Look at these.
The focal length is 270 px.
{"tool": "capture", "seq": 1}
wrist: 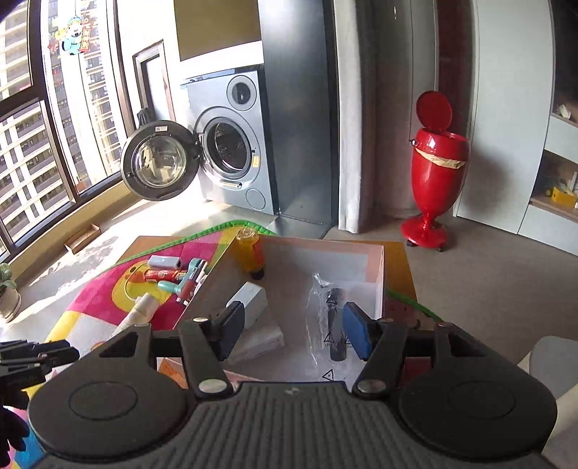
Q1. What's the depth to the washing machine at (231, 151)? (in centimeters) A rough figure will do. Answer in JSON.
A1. {"result_cm": 150}

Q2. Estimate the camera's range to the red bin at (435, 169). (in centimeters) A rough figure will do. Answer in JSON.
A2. {"result_cm": 94}

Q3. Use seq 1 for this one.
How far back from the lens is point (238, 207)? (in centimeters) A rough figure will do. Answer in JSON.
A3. {"result_cm": 166}

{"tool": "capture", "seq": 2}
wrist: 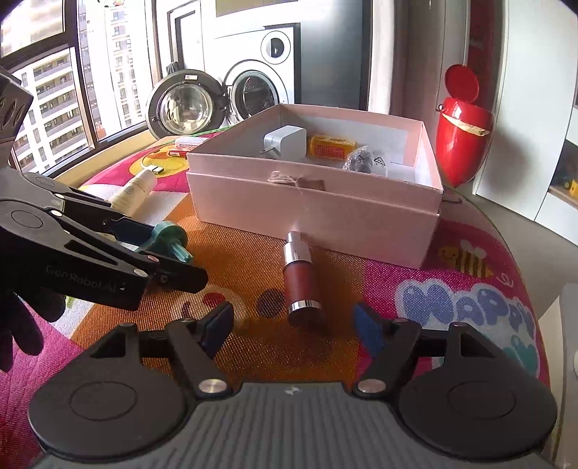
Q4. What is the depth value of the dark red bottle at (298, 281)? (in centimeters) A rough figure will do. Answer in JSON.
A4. {"result_cm": 16}

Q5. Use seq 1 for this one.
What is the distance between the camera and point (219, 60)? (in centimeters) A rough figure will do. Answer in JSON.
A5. {"result_cm": 113}

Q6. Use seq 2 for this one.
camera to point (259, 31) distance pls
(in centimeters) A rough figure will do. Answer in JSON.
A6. {"result_cm": 106}

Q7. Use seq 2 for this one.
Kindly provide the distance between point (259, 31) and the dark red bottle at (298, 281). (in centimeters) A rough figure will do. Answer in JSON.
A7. {"result_cm": 143}

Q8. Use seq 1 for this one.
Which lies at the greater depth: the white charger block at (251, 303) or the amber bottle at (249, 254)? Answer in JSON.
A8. {"result": "amber bottle"}

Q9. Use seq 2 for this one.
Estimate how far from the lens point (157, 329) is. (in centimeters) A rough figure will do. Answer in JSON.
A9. {"result_cm": 15}

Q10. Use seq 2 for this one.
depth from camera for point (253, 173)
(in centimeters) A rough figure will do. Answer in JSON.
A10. {"result_cm": 19}

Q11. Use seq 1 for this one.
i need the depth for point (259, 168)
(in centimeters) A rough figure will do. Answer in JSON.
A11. {"result_cm": 137}

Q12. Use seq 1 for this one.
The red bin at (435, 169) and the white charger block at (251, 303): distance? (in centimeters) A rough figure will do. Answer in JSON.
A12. {"result_cm": 97}

